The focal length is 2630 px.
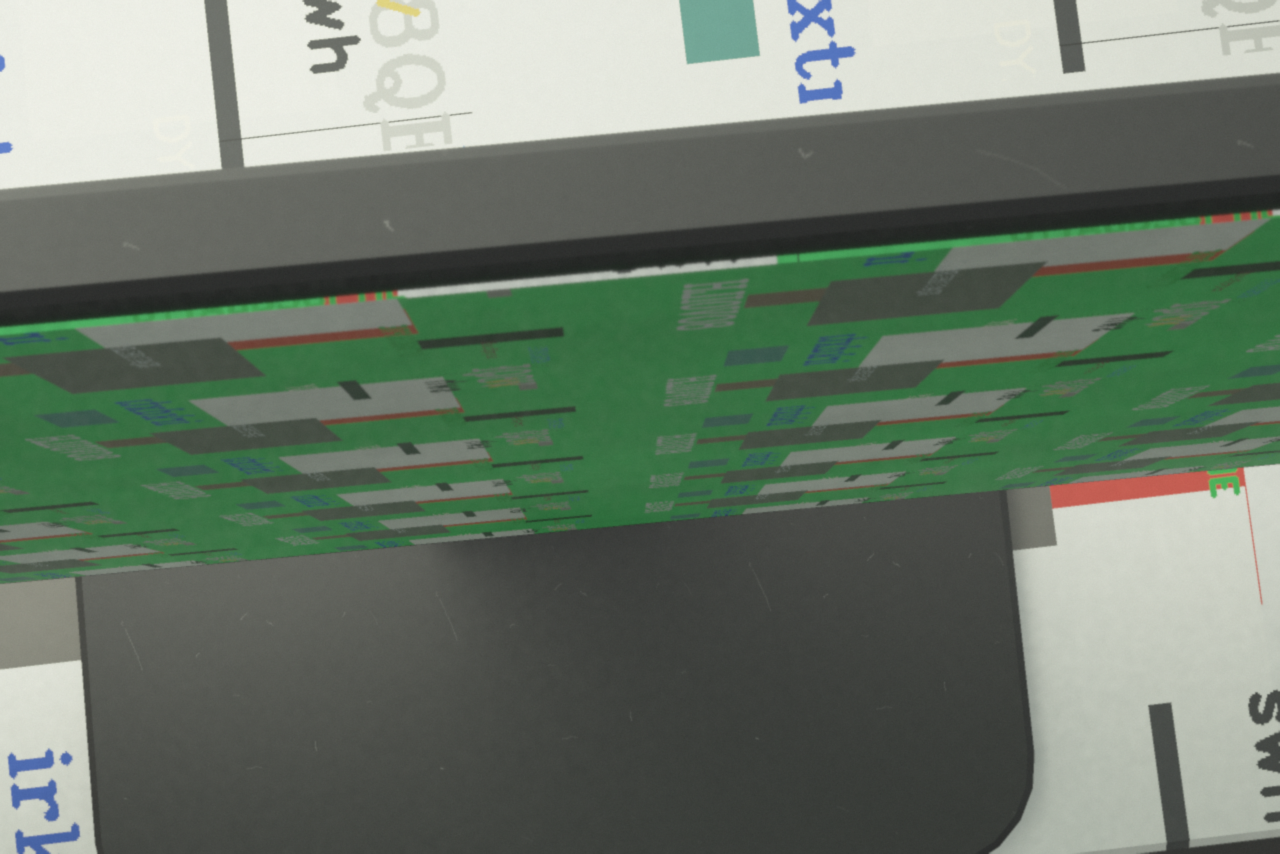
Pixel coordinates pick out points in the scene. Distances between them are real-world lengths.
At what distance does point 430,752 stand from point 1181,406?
31.0 centimetres

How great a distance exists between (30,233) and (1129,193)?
0.072 metres

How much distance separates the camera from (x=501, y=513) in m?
0.421

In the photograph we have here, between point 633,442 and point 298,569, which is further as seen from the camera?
point 298,569

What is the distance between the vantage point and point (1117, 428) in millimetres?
364

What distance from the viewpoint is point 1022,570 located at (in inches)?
24.69

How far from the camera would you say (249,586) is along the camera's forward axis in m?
0.615

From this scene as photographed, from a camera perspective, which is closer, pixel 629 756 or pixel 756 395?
pixel 756 395

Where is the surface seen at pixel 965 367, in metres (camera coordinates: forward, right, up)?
(0.263, 0.033, 0.006)

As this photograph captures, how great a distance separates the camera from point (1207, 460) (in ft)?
1.504

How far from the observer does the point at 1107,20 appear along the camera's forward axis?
64.0 centimetres

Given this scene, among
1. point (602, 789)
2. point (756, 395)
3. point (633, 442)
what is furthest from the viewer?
point (602, 789)

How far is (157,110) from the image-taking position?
636 millimetres

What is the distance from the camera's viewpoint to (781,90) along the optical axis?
25.10 inches

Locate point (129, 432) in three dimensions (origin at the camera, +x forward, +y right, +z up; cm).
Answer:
(25.0, -4.9, -0.1)

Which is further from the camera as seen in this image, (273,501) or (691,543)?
(691,543)

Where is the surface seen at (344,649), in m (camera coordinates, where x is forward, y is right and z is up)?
(0.614, -0.069, -0.052)

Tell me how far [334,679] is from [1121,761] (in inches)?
7.35

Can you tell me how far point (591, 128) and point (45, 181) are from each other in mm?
132

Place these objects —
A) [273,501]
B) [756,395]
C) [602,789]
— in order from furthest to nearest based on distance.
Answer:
[602,789], [273,501], [756,395]

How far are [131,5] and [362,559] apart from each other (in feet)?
0.483

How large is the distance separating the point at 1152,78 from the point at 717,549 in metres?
0.157

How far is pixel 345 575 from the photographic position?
0.616 meters
